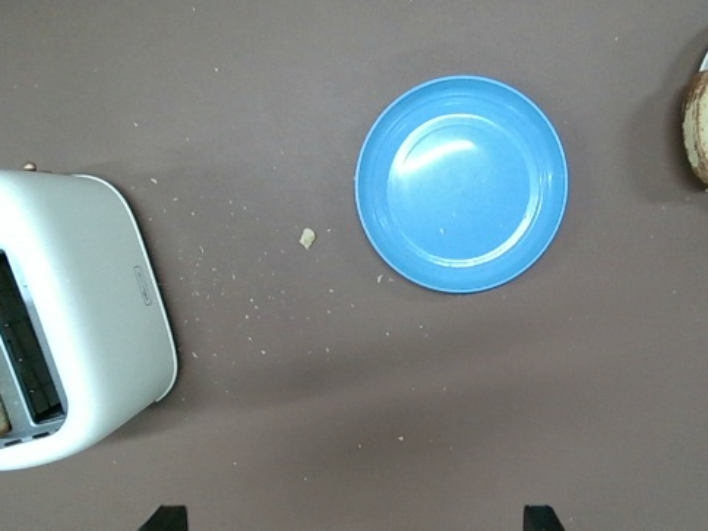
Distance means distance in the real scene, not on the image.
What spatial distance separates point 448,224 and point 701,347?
0.290m

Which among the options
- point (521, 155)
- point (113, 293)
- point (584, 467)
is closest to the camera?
point (113, 293)

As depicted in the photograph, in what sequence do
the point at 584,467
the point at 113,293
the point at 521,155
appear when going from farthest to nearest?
the point at 584,467
the point at 521,155
the point at 113,293

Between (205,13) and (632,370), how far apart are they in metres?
0.542

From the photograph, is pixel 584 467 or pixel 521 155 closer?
pixel 521 155

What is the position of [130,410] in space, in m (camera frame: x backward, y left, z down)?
(-0.480, 0.186, 0.122)

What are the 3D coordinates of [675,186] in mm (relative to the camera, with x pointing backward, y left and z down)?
(-537, -314, -78)

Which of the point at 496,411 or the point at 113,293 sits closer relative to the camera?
the point at 113,293

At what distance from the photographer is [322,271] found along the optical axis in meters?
0.565

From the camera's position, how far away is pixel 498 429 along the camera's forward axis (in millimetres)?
568

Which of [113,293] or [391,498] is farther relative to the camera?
[391,498]

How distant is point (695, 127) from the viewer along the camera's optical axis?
0.487m

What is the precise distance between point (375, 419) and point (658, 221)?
1.134 feet

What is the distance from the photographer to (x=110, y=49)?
560mm

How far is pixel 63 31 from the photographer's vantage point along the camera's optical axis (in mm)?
561

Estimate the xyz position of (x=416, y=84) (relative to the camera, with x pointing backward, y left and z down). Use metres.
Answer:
(-0.544, -0.060, -0.171)

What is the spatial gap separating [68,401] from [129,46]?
33.4 centimetres

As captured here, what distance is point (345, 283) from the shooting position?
56.5 cm

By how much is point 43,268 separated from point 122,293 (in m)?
0.084

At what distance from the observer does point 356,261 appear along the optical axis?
562 mm

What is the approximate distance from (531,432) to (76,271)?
1.457 feet

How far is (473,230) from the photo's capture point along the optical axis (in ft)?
1.783

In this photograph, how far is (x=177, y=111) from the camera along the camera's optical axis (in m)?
0.561
